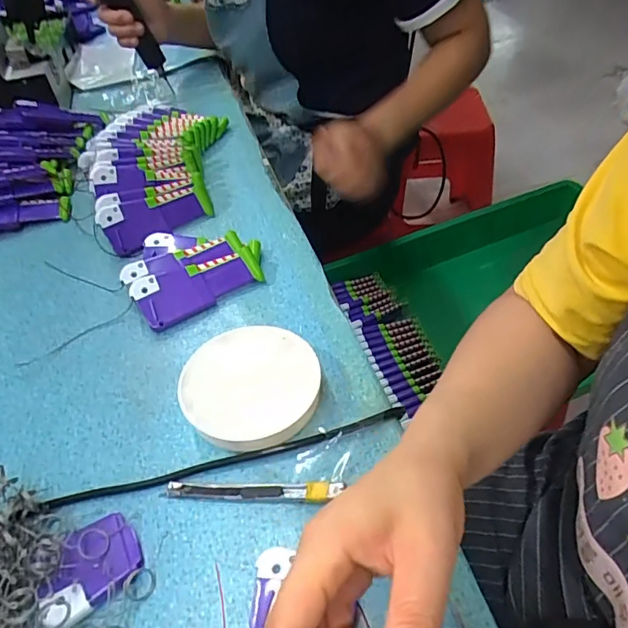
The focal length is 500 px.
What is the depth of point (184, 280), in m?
0.489
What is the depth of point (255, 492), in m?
0.340
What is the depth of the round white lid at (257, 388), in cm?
39.9
